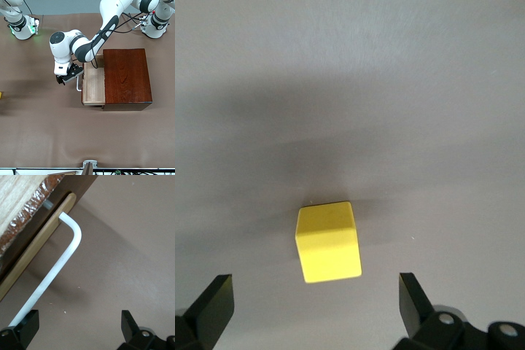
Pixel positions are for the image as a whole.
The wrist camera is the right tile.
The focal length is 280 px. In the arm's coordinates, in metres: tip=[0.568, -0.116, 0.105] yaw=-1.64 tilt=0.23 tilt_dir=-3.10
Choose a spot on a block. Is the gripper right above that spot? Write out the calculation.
Block: at (328, 241)
Spot straight below the gripper: (318, 198)
Error right in the picture ≈ 0.007 m
Error up in the picture ≈ -0.017 m
Picture right, in the arm's axes = (cos(yaw), sin(yaw)) = (cos(-1.64), sin(-1.64)) = (-0.069, -0.998)
Picture up, in the arm's axes = (-sin(yaw), cos(yaw)) = (0.998, -0.069)
Move = error right × picture right + error up × picture up = 0.007 × (-0.069, -0.998) + (-0.017) × (0.998, -0.069) = (-0.017, -0.006) m
Target = tip + move = (0.568, -0.116) + (-0.017, -0.006) = (0.551, -0.122) m
Distance to move = √((-0.017)² + (-0.006)²) = 0.018 m
Lined up (within 0.02 m)? 0.018 < 0.02, so yes
